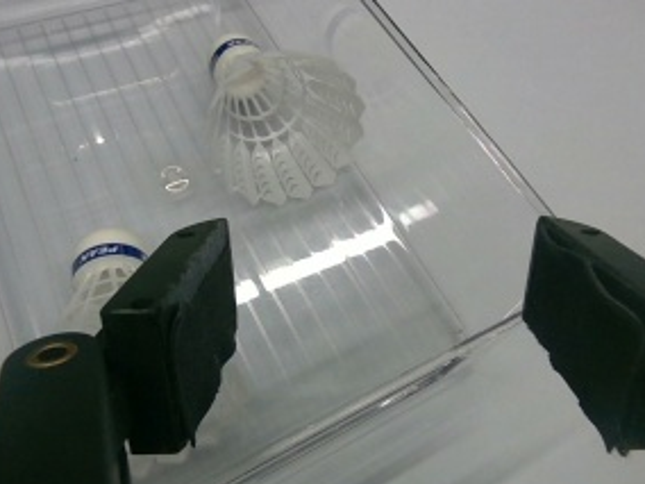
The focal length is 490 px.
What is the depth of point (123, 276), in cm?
16.1
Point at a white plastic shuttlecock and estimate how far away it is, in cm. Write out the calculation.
Pixel: (289, 107)
Edges: (286, 53), (286, 201)
Size in pixels = 201 - 53 = 148 px
Real size ≈ 6.1 cm
Distance = focal length * real size / size in pixels = 490 * 6.1 / 148 = 20.2 cm
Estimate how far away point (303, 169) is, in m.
0.221
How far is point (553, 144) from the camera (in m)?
0.253
